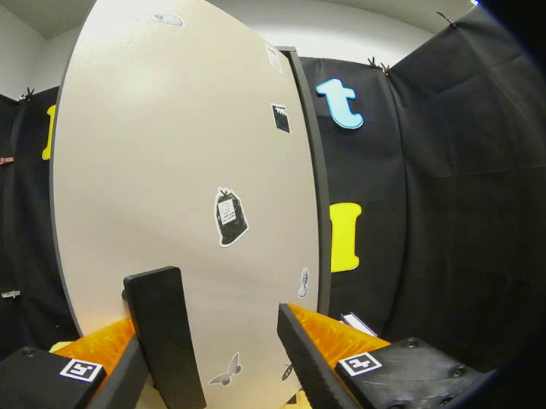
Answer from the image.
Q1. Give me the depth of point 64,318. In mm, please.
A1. 673 millimeters

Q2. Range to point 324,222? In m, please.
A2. 0.39 meters

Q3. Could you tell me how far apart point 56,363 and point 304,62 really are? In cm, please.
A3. 125 centimeters

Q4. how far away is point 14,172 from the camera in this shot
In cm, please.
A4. 66 centimeters

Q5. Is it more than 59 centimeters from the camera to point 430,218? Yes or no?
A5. yes

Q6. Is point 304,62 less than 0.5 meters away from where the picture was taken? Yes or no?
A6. no

